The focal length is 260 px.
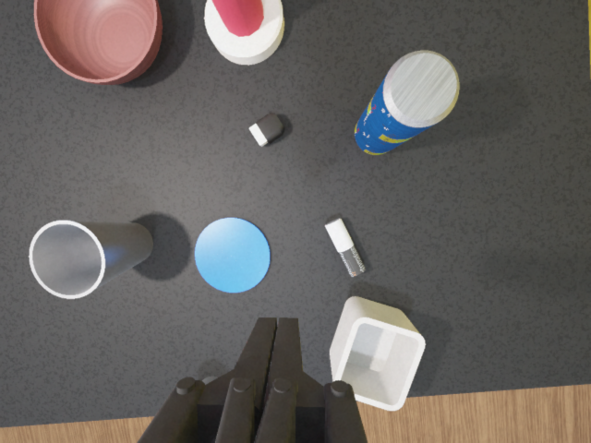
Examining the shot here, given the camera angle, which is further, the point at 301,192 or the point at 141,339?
the point at 141,339

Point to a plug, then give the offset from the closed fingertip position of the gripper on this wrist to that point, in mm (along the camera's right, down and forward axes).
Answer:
(268,129), offset (-24, -161, 189)

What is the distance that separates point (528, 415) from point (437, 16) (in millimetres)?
1756

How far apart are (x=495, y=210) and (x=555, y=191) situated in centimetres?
7.1

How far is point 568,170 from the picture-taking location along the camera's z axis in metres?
0.307

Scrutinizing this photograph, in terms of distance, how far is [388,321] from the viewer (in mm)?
283

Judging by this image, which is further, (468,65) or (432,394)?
(432,394)

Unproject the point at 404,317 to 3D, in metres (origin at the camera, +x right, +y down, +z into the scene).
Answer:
(0.130, 0.115, 0.310)

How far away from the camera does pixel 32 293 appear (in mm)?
363

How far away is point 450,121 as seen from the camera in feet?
1.016

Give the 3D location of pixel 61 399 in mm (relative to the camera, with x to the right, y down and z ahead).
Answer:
(-337, 256, 376)

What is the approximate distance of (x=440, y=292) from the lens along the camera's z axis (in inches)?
12.97

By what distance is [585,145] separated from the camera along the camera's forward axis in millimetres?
303

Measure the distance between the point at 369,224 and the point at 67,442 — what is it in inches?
81.14

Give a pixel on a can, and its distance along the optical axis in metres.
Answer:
(408,101), 0.184 metres

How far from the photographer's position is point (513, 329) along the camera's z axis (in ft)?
1.077

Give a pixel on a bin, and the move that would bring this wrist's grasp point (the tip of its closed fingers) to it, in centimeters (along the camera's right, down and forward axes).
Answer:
(376,353), offset (11.3, 11.7, 22.3)

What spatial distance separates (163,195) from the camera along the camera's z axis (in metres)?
0.339

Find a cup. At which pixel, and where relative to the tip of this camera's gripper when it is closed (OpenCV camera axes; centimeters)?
(79, 257), offset (-24.0, -1.3, 18.4)

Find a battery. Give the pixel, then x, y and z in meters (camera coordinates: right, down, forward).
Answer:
[345, 247], at (0.060, 0.031, 0.310)

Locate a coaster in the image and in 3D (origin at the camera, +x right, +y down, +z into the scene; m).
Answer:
[232,255], at (-0.082, 0.043, 0.337)

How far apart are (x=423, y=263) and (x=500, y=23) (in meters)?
0.289
